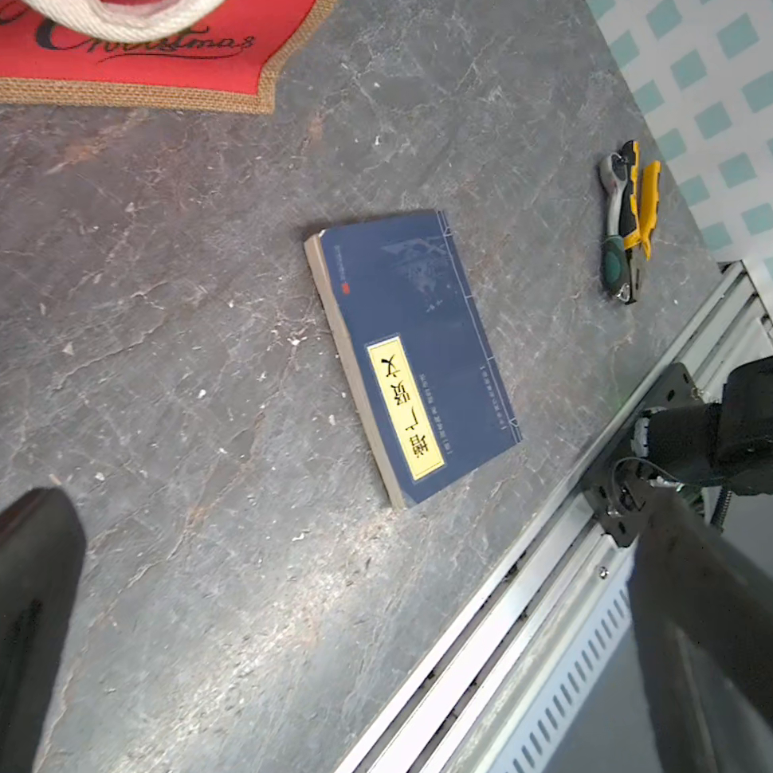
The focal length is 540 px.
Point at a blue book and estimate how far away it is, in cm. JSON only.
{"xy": [422, 374], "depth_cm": 36.1}
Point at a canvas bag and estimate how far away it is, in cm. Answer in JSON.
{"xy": [183, 9], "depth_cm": 22.9}
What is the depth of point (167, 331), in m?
0.31
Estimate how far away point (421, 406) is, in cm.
35.6
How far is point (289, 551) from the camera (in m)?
0.32
